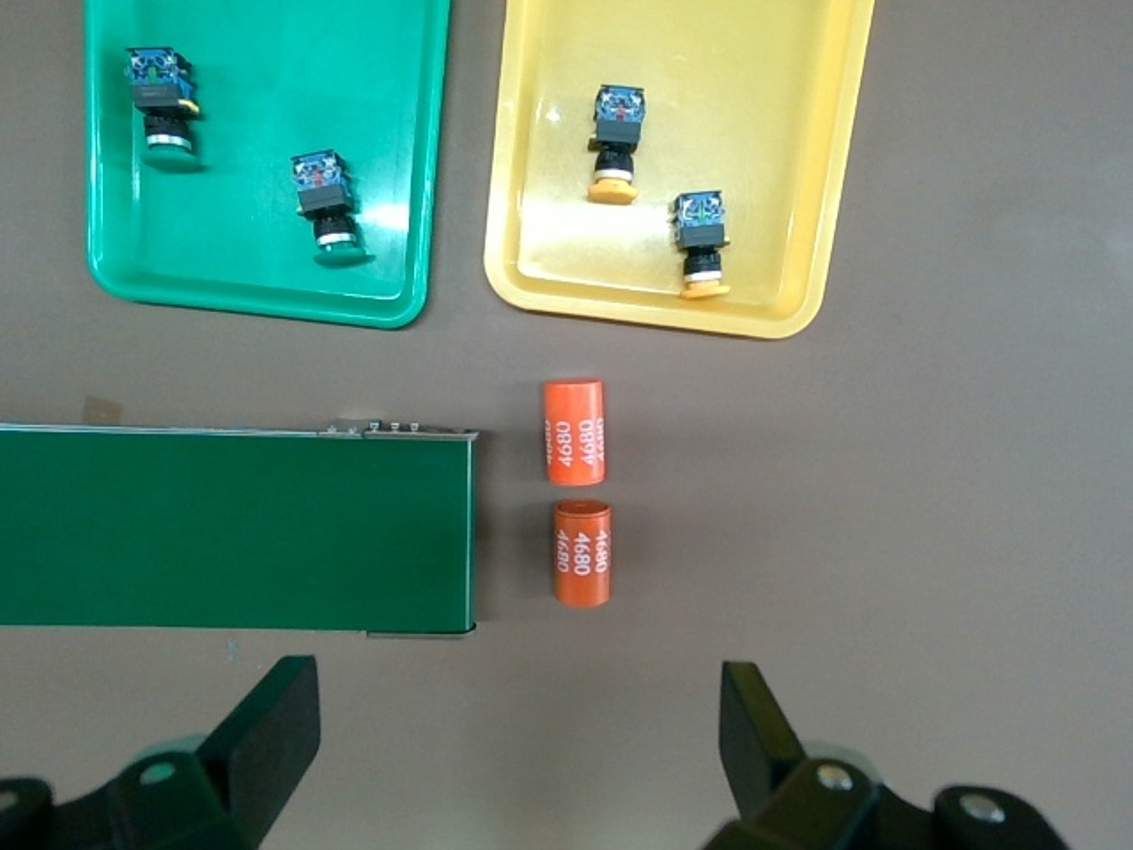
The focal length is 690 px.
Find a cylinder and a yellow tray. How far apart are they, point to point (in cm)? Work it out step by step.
Cylinder: at (585, 544), depth ≈ 54.7 cm
Yellow tray: at (749, 80), depth ≈ 52.8 cm
Gap in the image plane ≈ 38.4 cm
Depth gap = 54.7 - 52.8 = 1.9 cm
Straight-line distance = √(gap in the image plane² + depth gap²) = √(38.4² + 1.9²) = 38.4 cm
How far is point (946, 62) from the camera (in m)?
0.53
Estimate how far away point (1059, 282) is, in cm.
56.7
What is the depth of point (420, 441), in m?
0.50
